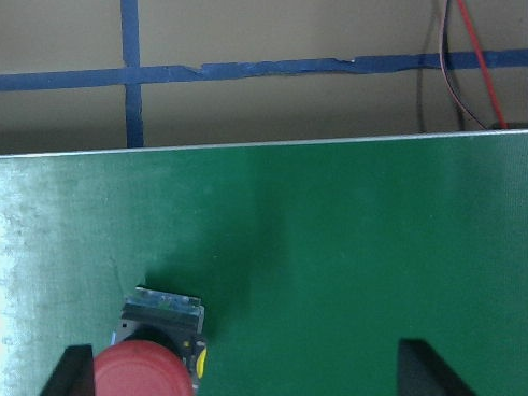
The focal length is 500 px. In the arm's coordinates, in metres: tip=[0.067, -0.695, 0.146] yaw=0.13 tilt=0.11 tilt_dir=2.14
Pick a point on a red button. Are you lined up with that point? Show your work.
Red button: at (144, 392)
Going straight down, the gripper lands at: (238, 292)
Gap right in the picture: about -0.038 m
Gap up in the picture: about -0.027 m
Picture right, in the arm's axes = (cos(yaw), sin(yaw)) = (cos(0.13), sin(0.13)) = (0.992, 0.130)
Picture up, in the arm's axes = (-sin(yaw), cos(yaw)) = (-0.130, 0.992)
Move = gap right * picture right + gap up * picture up = -0.038 * (0.992, 0.130) + (-0.027) * (-0.130, 0.992) = (-0.034, -0.032) m
New position = tip + move = (0.067, -0.695) + (-0.034, -0.032) = (0.033, -0.727) m
Distance to move = sqrt((-0.034)^2 + (-0.032)^2) = 0.047 m
Lined up (within 0.02 m)? 0.047 >= 0.02, so no
